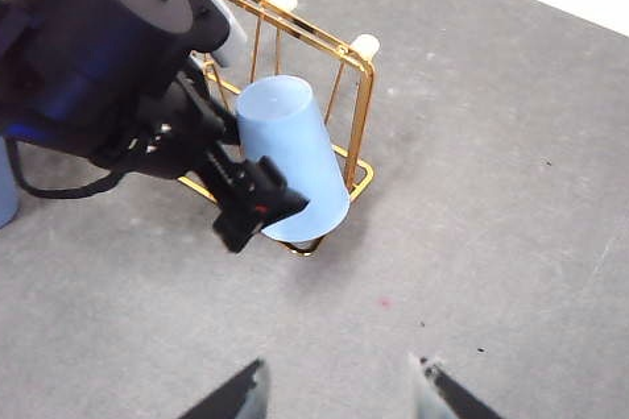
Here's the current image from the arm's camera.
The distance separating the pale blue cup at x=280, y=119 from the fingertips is 280 millimeters.
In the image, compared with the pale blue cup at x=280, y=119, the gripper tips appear lower.
